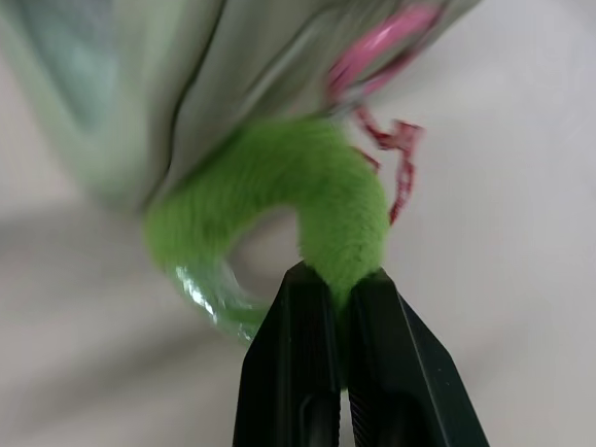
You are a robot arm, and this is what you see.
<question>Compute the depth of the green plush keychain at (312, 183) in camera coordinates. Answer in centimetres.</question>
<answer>8.3 cm</answer>
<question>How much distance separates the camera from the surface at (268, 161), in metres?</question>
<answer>0.084 m</answer>
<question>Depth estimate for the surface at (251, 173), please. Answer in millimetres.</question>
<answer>84 mm</answer>
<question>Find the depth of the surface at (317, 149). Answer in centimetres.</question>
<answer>8.3 cm</answer>
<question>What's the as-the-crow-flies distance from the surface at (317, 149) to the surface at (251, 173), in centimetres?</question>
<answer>1.4 cm</answer>
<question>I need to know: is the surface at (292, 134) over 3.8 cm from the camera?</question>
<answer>Yep</answer>
